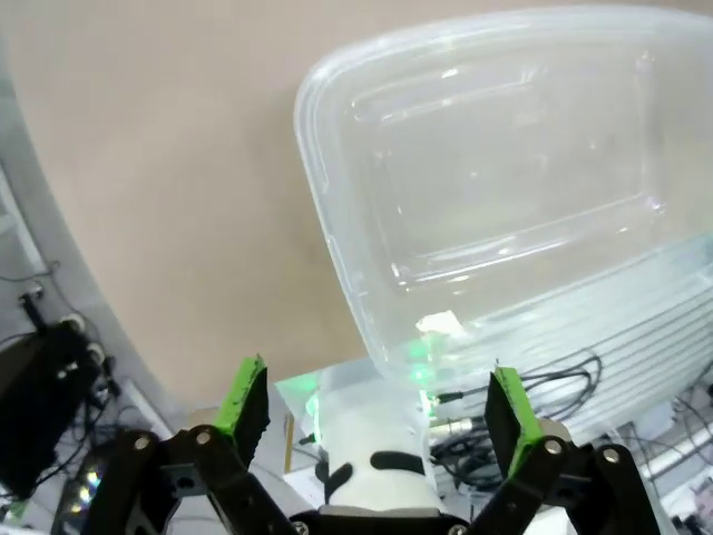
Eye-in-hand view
> Along the viewing direction, how far away is pixel (290, 186)? Roughly is fine.
12 inches or so.
> What is the range offset of pixel (599, 407) behind pixel (315, 165)? Roughly is fine.
Estimated 13 inches.
> Need depth of pixel (631, 193) from the camera. Roughly is fine.
Looks like 12 inches.
> What's the camera depth reading for pixel (70, 347)? Roughly is fine.
It's 50 inches away.
